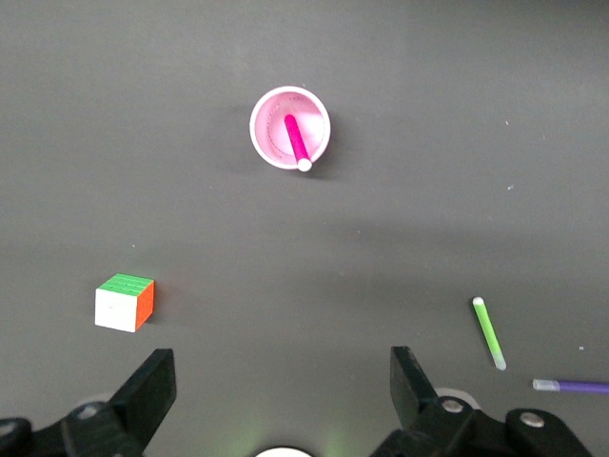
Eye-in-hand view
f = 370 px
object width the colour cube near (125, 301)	0.084 meters
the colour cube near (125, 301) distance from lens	0.538 meters
